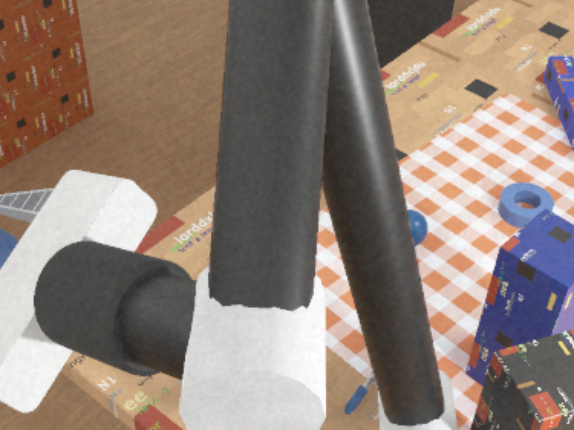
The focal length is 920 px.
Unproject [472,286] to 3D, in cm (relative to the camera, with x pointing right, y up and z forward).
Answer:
(20.3, -7.9, 100.8)

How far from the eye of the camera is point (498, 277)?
0.816 metres

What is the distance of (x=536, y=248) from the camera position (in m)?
0.795

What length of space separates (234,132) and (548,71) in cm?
96.7

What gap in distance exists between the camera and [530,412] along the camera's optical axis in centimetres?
64.0

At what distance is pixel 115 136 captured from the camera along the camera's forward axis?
2.588 meters

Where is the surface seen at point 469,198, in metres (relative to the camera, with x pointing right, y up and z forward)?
(0.220, 0.020, 1.115)

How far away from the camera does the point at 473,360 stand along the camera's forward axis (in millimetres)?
899

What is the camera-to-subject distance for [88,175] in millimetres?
540

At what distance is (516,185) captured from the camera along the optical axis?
3.626 feet

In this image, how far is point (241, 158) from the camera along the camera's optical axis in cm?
40.3

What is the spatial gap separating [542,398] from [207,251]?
1.591 ft

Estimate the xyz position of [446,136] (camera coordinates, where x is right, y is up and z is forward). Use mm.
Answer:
(206, 101, 1201)

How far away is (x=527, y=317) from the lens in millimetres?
814
